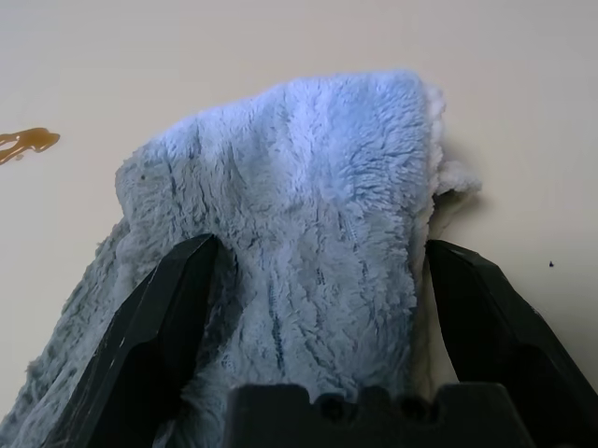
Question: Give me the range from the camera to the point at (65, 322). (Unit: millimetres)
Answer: The point at (65, 322) sits about 116 millimetres away.

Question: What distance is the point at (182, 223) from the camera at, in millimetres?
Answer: 115 millimetres or so.

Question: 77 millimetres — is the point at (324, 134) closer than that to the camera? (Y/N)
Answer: N

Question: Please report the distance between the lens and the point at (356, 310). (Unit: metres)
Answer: Its depth is about 0.088 metres.

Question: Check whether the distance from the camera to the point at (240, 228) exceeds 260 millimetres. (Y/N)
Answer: N

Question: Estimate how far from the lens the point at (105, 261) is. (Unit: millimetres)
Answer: 122 millimetres.

